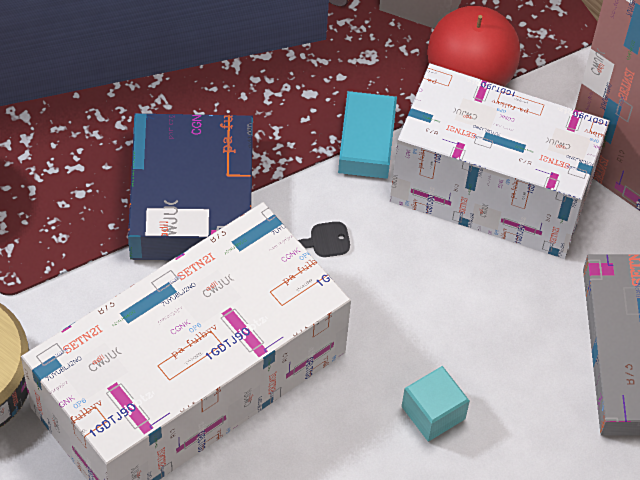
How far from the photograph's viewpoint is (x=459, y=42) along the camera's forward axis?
4.155 feet

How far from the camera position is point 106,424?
1106 mm

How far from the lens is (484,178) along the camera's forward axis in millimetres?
1207

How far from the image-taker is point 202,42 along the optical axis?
4.238ft

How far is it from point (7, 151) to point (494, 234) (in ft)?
1.028

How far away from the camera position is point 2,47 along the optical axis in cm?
123.8

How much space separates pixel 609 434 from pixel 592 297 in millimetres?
85

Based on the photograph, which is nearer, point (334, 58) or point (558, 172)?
point (558, 172)

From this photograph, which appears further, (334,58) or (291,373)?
(334,58)

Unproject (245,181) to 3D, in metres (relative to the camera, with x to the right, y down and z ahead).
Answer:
(-0.046, -0.036, 1.233)

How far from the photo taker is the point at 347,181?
127.4 centimetres

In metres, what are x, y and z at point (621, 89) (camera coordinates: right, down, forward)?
(0.180, -0.090, 1.195)

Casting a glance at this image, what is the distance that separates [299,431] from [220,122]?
0.207 meters

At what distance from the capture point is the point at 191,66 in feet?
4.301

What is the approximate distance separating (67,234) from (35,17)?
13.5 cm

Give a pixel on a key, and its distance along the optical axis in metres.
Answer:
(328, 239), 1.247 metres

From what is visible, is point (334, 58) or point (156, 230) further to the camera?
point (334, 58)

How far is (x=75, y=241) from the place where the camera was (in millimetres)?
1240
